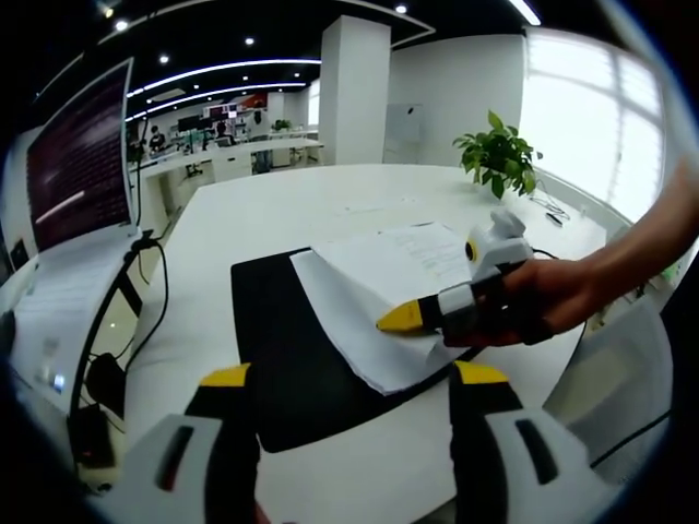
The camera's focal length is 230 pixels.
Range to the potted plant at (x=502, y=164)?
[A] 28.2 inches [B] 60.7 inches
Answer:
A
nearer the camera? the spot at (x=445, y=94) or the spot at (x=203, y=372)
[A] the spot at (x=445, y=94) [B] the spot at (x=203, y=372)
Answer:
B
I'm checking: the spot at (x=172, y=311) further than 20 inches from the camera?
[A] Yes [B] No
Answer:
B
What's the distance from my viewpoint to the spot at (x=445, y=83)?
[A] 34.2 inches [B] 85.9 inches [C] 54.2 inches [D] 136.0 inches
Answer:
B
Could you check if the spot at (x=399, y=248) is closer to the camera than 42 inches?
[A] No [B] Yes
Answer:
B
